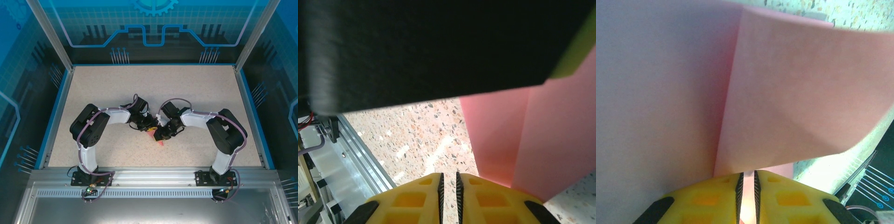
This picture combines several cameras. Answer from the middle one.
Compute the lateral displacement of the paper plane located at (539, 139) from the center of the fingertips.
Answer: 3.8 centimeters to the right
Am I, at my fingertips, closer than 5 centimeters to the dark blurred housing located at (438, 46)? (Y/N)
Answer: N
